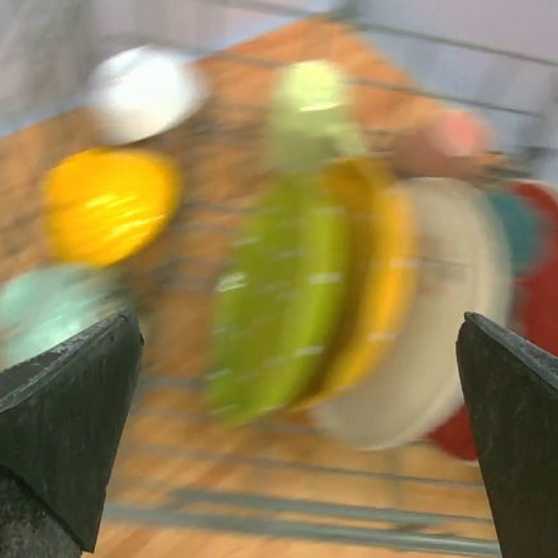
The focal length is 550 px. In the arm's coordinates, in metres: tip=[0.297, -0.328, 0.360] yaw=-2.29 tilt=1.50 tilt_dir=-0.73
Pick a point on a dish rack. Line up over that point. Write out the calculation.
Dish rack: pixel (262, 478)
Spot straight below the gripper: (242, 530)
Error right in the image ≈ 0.014 m
Error up in the image ≈ 0.040 m
Image right, in the arm's axes = (cos(yaw), sin(yaw)) = (cos(-2.29), sin(-2.29)) = (-0.659, -0.752)
Image up, in the arm's axes = (-sin(yaw), cos(yaw)) = (0.752, -0.659)
Move = error right × image right + error up × image up = 0.014 × (-0.659, -0.752) + 0.040 × (0.752, -0.659) = (0.021, -0.037) m
Target = tip + move = (0.297, -0.328) + (0.021, -0.037) = (0.318, -0.365) m
Distance to move = √(0.021² + (-0.037)²) = 0.043 m
Lined up before the move (within 0.02 m)? 0.043 ≥ 0.02, so no
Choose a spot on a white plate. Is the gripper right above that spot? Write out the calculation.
White plate: pixel (404, 399)
Spot straight below the gripper: (242, 530)
Error right in the image ≈ 0.094 m
Error up in the image ≈ 0.058 m
Image right, in the arm's axes = (cos(yaw), sin(yaw)) = (cos(-2.29), sin(-2.29)) = (-0.659, -0.752)
Image up, in the arm's axes = (-sin(yaw), cos(yaw)) = (0.752, -0.659)
Move = error right × image right + error up × image up = 0.094 × (-0.659, -0.752) + 0.058 × (0.752, -0.659) = (-0.018, -0.109) m
Target = tip + move = (0.297, -0.328) + (-0.018, -0.109) = (0.279, -0.437) m
Distance to move = √((-0.018)² + (-0.109)²) = 0.110 m
Lined up (within 0.02 m)? 0.110 ≥ 0.02, so no
